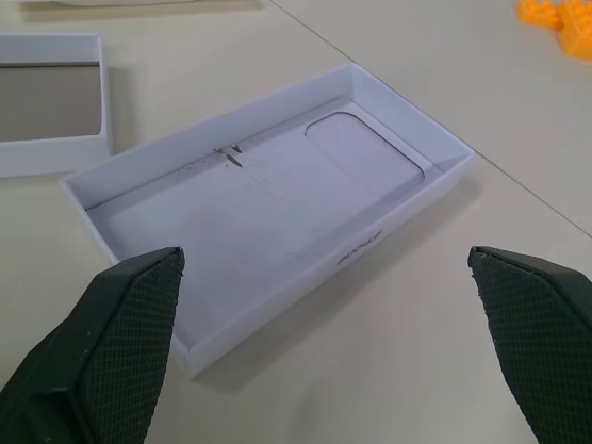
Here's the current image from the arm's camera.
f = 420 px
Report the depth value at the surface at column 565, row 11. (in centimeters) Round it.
The depth is 39 centimeters.
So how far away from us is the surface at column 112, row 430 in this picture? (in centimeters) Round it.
6 centimeters, roughly.
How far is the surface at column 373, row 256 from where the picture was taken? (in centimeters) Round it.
Depth: 20 centimeters.
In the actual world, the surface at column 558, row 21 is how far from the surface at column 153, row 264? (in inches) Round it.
I'd say 18 inches.
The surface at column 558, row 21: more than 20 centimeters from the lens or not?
yes
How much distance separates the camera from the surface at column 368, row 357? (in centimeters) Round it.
Depth: 16 centimeters.
